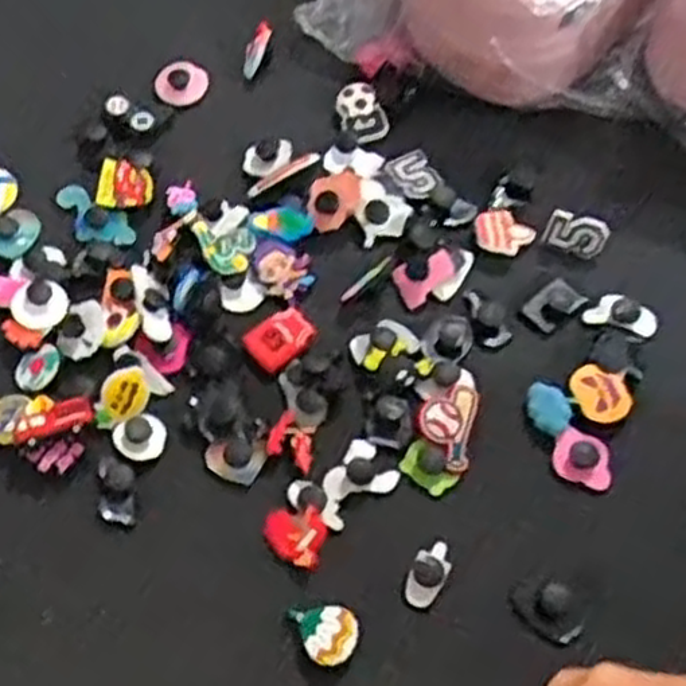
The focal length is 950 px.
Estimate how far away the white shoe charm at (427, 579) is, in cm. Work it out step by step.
Edges: (443, 540), (412, 608)
Real size ≈ 2.9 cm
Size in pixels = √((443 - 412)² + (608 - 540)²) = 75 px
Depth = focal length · real size / size in pixels = 950 · 2.9 / 75 = 36.7 cm
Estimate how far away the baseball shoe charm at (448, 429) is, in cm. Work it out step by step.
Edges: (457, 383), (458, 474)
Real size ≈ 3.7 cm
Size in pixels = √((458 - 457)² + (474 - 383)²) = 91 px
Depth = focal length · real size / size in pixels = 950 · 3.7 / 91 = 38.6 cm
